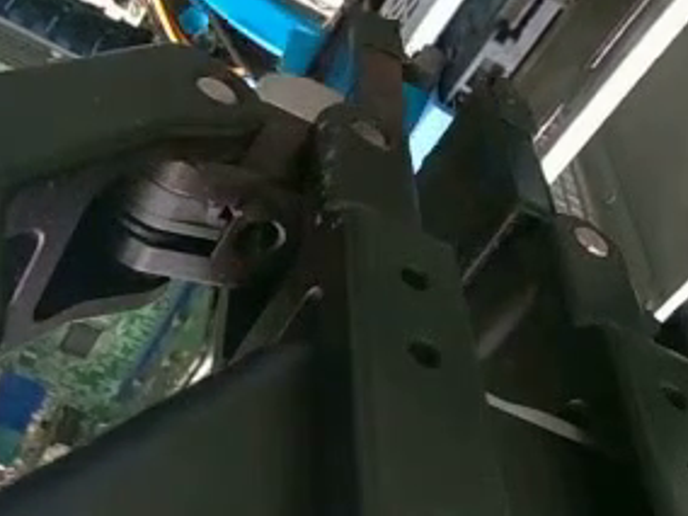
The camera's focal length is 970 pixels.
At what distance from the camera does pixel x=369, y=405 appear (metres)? Somewhere near 0.074 m.
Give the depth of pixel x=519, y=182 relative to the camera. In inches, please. It's about 5.1 in away.
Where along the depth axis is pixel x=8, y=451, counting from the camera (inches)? I'd say 17.3 in.
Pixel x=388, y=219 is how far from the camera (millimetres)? Somewhere near 98 mm.
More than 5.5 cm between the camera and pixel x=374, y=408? Yep
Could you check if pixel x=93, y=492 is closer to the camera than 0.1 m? Yep
